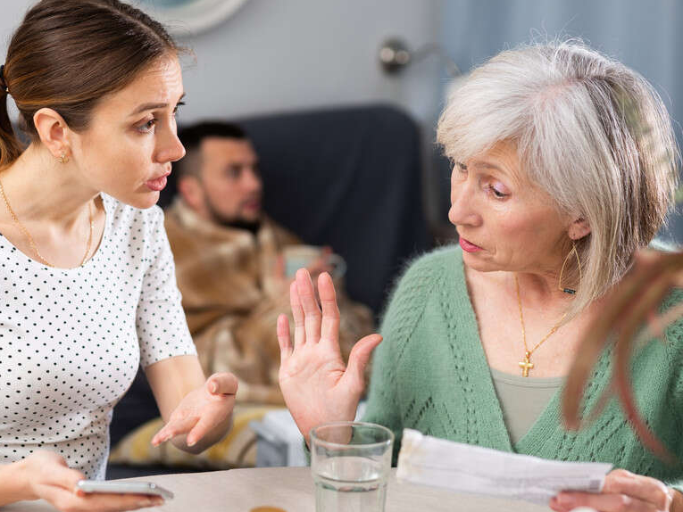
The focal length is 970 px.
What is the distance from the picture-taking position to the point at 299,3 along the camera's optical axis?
3257 mm

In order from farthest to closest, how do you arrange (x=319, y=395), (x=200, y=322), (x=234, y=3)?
(x=234, y=3) → (x=200, y=322) → (x=319, y=395)

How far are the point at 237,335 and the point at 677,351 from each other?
1.49 m

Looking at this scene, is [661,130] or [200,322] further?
[200,322]

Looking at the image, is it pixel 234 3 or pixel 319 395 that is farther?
pixel 234 3

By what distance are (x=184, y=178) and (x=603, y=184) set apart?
5.38 feet

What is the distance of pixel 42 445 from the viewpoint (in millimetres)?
1372

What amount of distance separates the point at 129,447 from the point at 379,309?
3.46 feet

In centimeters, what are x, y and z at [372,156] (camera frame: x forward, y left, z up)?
(313, -10, 32)

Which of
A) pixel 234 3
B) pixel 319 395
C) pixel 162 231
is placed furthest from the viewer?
pixel 234 3

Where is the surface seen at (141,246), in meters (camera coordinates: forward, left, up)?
(1.50, 0.31, 0.01)

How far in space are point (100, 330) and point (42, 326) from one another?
0.28 feet

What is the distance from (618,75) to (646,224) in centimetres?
20

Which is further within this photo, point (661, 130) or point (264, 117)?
point (264, 117)

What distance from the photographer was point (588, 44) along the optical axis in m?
1.46

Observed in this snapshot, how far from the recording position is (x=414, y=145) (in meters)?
3.23

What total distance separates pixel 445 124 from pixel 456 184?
8cm

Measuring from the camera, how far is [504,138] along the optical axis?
125cm

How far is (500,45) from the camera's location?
11.4 feet

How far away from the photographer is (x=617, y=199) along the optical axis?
49.3 inches

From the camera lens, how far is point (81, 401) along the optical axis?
1381 millimetres

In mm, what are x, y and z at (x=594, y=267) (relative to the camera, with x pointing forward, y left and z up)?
(1283, -336, -15)

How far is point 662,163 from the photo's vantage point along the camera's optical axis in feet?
4.26
